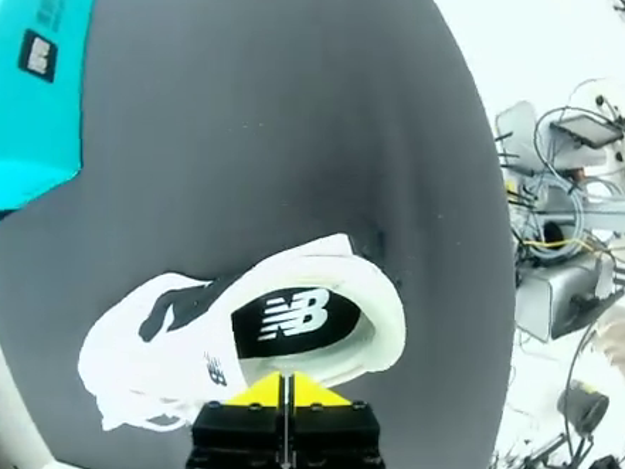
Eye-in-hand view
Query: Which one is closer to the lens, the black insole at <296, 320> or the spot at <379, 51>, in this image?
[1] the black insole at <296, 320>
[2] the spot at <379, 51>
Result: [1] the black insole at <296, 320>
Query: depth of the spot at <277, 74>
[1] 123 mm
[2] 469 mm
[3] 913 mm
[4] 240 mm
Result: [4] 240 mm
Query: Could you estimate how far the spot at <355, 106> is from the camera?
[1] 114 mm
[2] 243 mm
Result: [2] 243 mm
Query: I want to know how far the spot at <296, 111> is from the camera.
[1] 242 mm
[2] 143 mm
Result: [1] 242 mm
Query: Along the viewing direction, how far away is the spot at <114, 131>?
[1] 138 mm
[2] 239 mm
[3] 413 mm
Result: [2] 239 mm
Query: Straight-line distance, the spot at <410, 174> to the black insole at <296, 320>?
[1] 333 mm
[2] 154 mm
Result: [2] 154 mm
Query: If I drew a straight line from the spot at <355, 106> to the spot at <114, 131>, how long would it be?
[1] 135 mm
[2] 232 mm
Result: [2] 232 mm
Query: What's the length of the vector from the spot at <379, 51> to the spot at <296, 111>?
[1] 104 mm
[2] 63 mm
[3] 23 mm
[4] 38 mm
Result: [1] 104 mm
